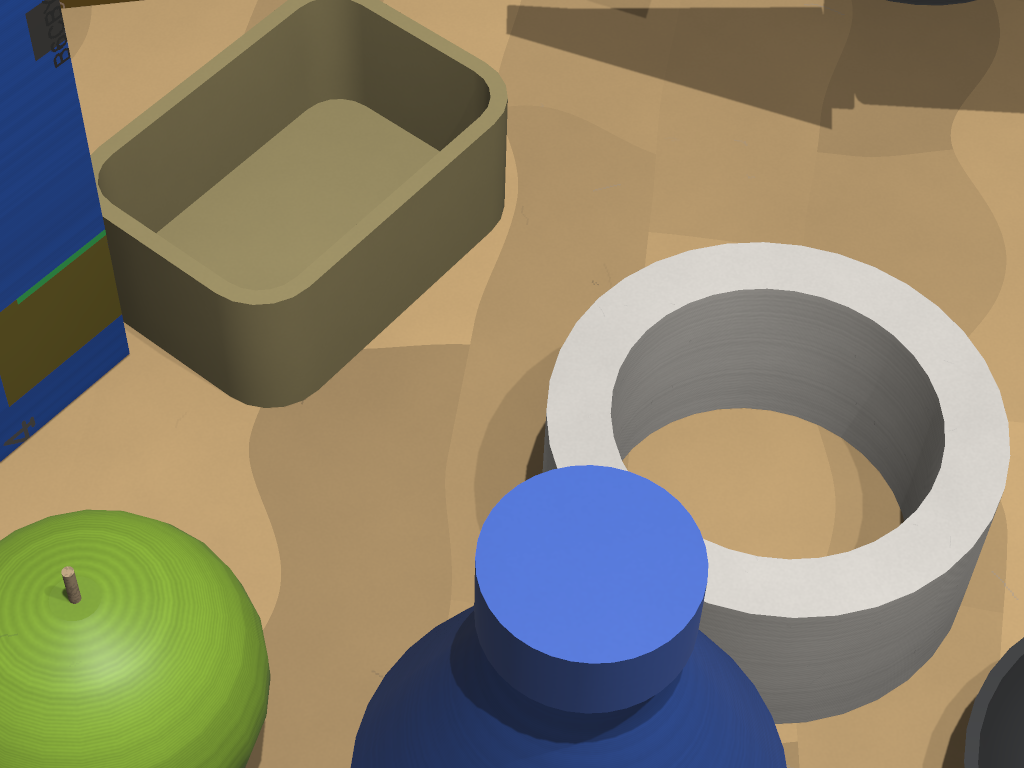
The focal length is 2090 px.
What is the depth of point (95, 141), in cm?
58.6
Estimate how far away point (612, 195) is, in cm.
57.9
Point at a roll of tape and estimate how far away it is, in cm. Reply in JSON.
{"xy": [836, 379], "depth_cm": 51.6}
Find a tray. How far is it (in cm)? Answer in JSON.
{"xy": [295, 188], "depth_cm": 57.3}
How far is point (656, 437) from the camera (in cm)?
52.9
